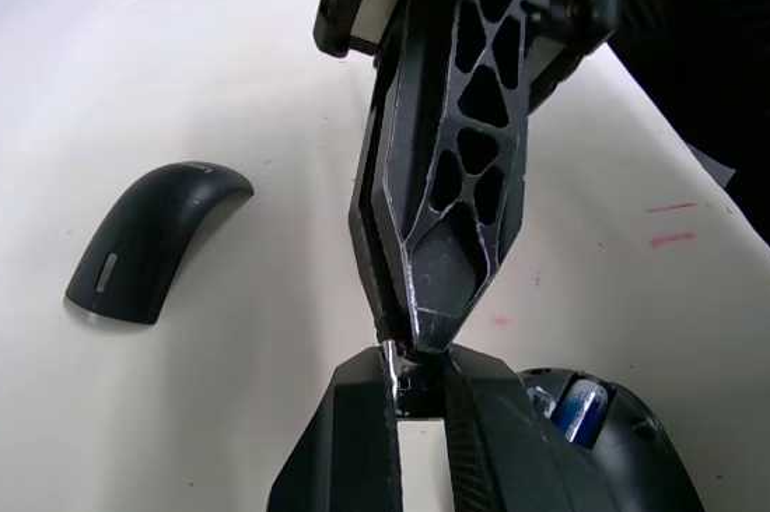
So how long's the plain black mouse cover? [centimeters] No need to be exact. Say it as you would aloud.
Ten centimetres
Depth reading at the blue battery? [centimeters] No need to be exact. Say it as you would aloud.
Eighteen centimetres
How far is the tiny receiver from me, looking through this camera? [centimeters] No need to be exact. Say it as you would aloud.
Nine centimetres
